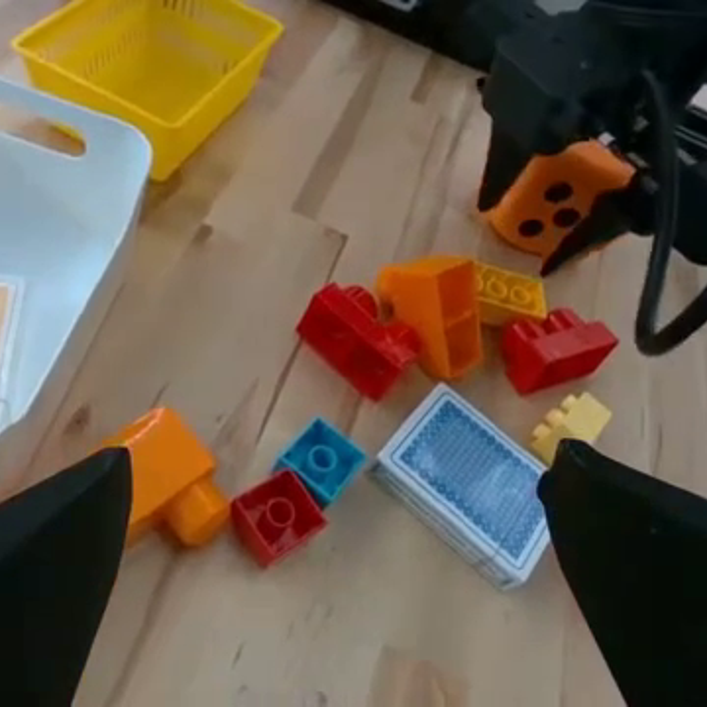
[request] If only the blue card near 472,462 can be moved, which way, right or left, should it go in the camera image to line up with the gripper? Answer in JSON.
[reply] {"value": "left"}
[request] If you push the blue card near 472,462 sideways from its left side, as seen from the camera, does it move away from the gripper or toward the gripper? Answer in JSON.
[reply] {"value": "away from the gripper"}
